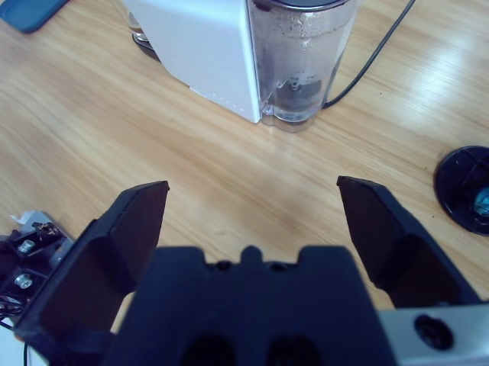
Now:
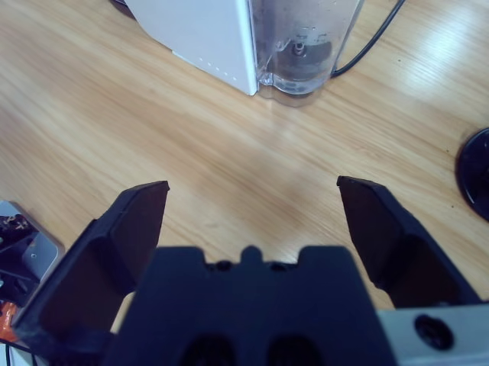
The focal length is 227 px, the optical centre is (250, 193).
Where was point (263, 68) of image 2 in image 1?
[265, 101]
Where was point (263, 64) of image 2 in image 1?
[265, 98]
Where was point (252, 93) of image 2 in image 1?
[256, 121]
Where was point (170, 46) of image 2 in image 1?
[188, 83]
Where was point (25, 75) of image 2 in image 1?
[61, 104]
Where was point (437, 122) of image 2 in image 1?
[416, 144]
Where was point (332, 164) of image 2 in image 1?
[326, 180]
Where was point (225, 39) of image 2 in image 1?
[234, 79]
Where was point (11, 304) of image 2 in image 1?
hidden
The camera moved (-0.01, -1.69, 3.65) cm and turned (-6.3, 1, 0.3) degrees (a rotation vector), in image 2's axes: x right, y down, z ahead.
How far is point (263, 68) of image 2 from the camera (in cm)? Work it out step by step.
Same point in image 1: (265, 101)
Lens distortion: small
Without the rotation = (265, 101) rotated by (6.3, -1, -0.3) degrees = (261, 70)
Disparity in x = 261 - 263 = -2 px, too small to triangulate
Depth by eye ≈ 22.3 cm
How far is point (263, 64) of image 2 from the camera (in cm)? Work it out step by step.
Same point in image 1: (265, 98)
Lens distortion: small
Without the rotation = (265, 98) rotated by (6.3, -1, -0.3) degrees = (261, 67)
Disparity in y = 67 - 64 = 3 px, too small to triangulate
Depth by eye ≈ 21.7 cm
